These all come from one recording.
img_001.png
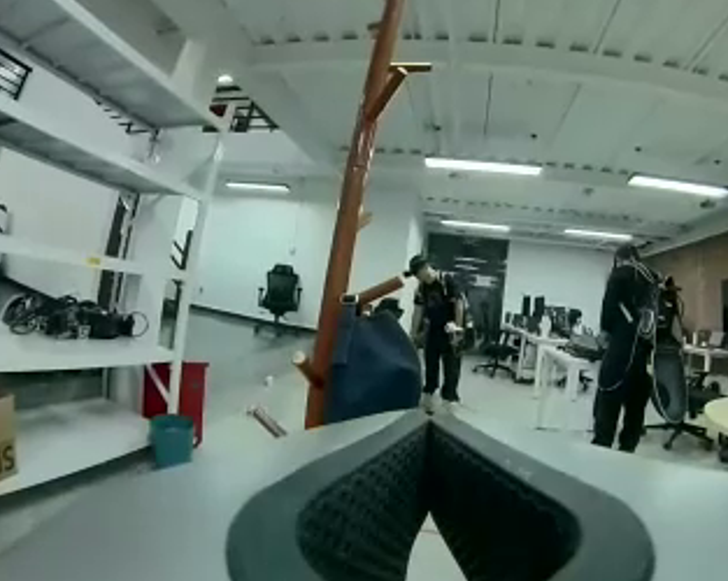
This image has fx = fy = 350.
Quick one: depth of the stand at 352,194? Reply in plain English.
Estimated at 0.45 m.
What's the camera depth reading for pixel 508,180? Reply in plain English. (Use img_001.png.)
4.15 m, roughly.
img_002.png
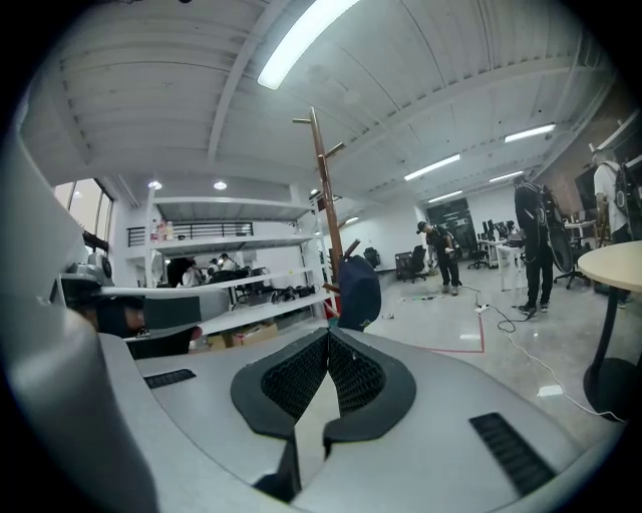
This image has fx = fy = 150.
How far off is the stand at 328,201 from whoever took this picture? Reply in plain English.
About 0.47 m from the camera.
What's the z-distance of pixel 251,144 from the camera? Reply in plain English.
Roughly 1.72 m from the viewpoint.
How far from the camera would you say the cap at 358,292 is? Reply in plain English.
Close to 0.36 m.
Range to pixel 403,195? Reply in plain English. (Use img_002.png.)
Roughly 4.16 m from the viewpoint.
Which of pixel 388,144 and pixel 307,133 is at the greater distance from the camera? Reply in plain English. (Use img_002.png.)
Pixel 388,144 is the more distant one.
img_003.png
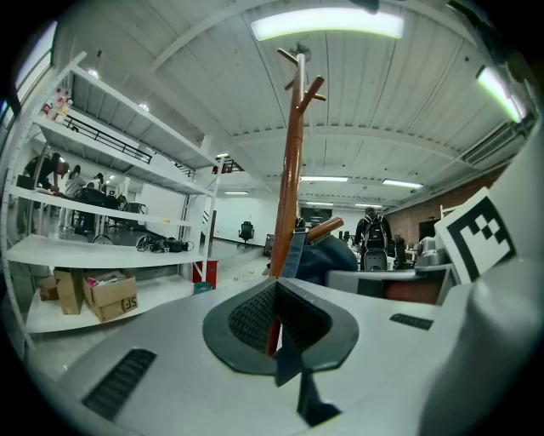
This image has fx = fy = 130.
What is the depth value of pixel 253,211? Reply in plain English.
Roughly 5.03 m.
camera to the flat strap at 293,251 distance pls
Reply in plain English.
I'd estimate 0.16 m.
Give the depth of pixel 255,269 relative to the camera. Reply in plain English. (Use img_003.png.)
Roughly 3.04 m from the viewpoint.
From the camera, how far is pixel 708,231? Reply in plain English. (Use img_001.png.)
That's 3.59 m.
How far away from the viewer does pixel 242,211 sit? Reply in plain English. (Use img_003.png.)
The camera is 5.14 m from pixel 242,211.
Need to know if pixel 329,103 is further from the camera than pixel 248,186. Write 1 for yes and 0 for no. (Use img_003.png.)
0
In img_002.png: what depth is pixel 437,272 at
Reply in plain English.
4.07 m.
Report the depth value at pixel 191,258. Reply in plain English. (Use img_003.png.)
Roughly 1.27 m.
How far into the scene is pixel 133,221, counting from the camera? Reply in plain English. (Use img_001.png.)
About 1.91 m.
